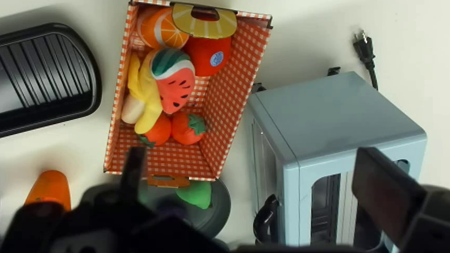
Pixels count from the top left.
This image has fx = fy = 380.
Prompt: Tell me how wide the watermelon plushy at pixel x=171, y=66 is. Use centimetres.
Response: 5.1 cm

